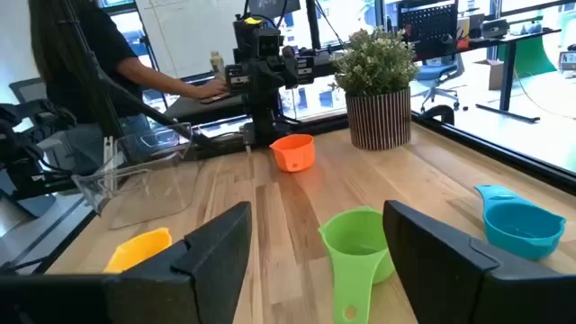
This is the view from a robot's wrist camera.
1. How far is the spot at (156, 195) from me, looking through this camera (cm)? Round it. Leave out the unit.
49
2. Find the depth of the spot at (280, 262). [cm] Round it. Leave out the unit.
36
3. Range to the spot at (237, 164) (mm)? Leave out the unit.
685
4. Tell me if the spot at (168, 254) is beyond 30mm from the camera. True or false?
True.
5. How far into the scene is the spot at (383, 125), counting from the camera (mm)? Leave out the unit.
585
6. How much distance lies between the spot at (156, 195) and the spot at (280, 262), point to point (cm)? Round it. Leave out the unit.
26
